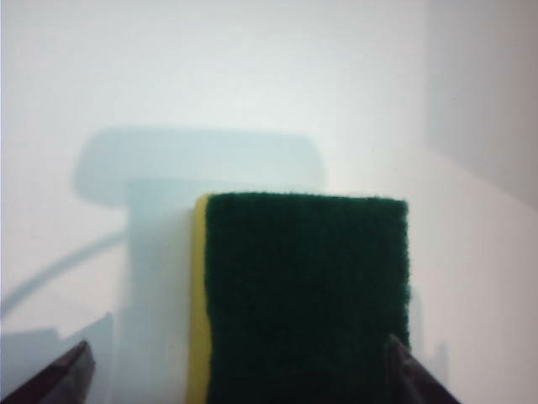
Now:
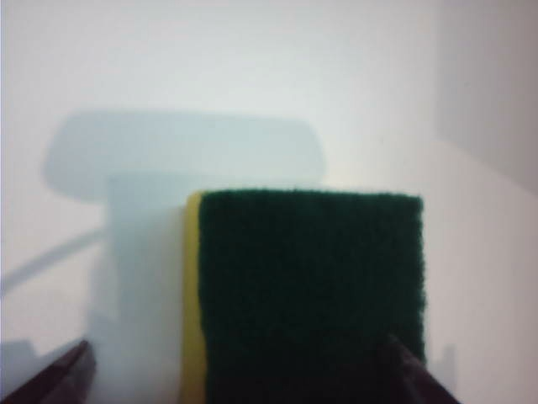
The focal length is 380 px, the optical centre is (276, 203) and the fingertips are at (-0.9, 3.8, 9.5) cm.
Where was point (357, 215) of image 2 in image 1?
[347, 215]
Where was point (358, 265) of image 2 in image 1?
[348, 261]
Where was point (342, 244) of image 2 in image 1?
[334, 242]
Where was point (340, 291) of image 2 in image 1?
[333, 284]
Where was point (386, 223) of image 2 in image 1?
[373, 224]
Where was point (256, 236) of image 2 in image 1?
[257, 233]
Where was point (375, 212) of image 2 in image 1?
[363, 214]
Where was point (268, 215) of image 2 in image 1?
[267, 214]
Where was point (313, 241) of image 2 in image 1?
[307, 238]
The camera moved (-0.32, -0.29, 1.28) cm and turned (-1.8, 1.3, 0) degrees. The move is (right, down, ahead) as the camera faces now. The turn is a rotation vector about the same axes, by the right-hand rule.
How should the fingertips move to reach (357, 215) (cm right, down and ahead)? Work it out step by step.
In image 1: (347, 215)
Lens distortion: small
Without the rotation = (347, 215) rotated by (1.8, -1.3, 0) degrees = (338, 203)
Disparity in x = 338 - 357 = -19 px
Pixels from centre = 338 - 276 = 62 px
Depth = (focal length * move right - pixels from centre * move ahead) / disparity = (380 * (-0.32) - 62 * 1.28) / (-19) = (-121.6 - 79.36) / (-19) = -200.96 / (-19) = 10.6 cm
Right of the camera = (x - centre x) * depth / focal length = (357 - 276) * 10.6 / 380 = 2.3 cm
Down from the camera = (y - centre y) * depth / focal length = (215 - 203) * 10.6 / 380 = 0.3 cm
From the fingertips = (right, down, depth) - fingertips = (2.3, 0.3, 10.6) - (-0.9, 3.8, 9.5) = (3.2, -3.5, 1.1) cm
If I closed now, would that point be between the fingertips? no
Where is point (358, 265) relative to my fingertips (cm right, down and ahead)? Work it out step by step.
In image 1: (348, 261)
Lens distortion: small
Without the rotation = (348, 261) rotated by (1.8, -1.3, 0) degrees = (339, 249)
Disparity in x = 339 - 358 = -19 px
Pixels from centre = 339 - 276 = 63 px
Depth = (focal length * move right - pixels from centre * move ahead) / disparity = (380 * (-0.32) - 63 * 1.28) / (-19) = (-121.6 - 80.64) / (-19) = -202.24 / (-19) = 10.6 cm
Right of the camera = (x - centre x) * depth / focal length = (358 - 276) * 10.6 / 380 = 2.3 cm
Down from the camera = (y - centre y) * depth / focal length = (265 - 203) * 10.6 / 380 = 1.7 cm
From the fingertips = (right, down, depth) - fingertips = (2.3, 1.7, 10.6) - (-0.9, 3.8, 9.5) = (3.2, -2.1, 1.1) cm
If I closed now, would that point be between the fingertips? no
